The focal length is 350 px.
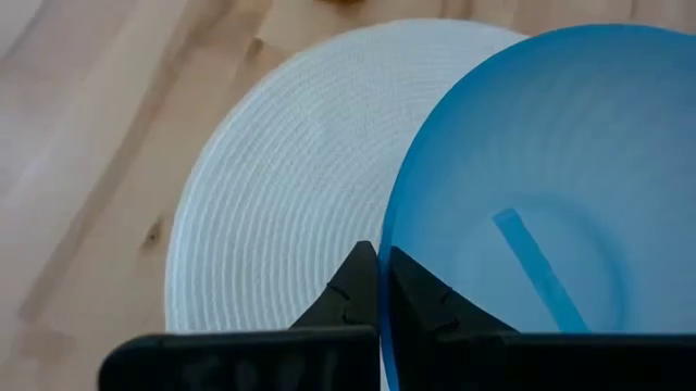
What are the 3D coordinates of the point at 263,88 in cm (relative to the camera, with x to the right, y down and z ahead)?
(-6.2, -8.0, 24.8)

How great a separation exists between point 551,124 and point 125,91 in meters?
0.26

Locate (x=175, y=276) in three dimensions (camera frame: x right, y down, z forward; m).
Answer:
(-0.105, 0.045, 0.211)

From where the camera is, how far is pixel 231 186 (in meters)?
0.23

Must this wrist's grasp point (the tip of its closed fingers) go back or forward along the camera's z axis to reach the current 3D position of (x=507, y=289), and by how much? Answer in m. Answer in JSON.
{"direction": "forward", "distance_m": 0.046}

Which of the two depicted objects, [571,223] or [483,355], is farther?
[571,223]

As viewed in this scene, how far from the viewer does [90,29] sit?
0.25 metres

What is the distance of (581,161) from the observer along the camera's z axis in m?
0.15

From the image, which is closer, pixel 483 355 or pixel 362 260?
pixel 483 355

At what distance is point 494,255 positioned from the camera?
0.514 feet

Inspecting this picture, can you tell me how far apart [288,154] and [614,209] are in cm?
18.4

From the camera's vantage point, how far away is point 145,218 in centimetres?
22.0

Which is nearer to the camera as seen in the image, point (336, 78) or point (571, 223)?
point (571, 223)

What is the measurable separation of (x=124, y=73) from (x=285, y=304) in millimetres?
194

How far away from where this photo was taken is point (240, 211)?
0.738ft

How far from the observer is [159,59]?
0.811ft

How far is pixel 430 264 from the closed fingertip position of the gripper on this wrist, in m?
0.04

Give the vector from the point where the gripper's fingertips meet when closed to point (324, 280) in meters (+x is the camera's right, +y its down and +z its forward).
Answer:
(-0.027, 0.030, 0.111)

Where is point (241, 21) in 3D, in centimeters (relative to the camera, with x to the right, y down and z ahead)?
(-8.1, -13.5, 26.2)

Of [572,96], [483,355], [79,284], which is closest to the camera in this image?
[483,355]

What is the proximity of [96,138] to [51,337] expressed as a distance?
0.12 meters

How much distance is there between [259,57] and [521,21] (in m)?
0.22

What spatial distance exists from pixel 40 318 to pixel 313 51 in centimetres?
24.1

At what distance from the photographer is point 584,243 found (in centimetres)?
16.0

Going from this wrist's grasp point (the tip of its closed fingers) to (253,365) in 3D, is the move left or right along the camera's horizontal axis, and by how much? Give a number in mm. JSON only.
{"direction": "left", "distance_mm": 20}

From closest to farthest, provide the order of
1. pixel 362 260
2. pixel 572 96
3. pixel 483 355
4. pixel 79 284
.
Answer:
pixel 483 355 < pixel 362 260 < pixel 572 96 < pixel 79 284

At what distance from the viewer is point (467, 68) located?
0.27 metres
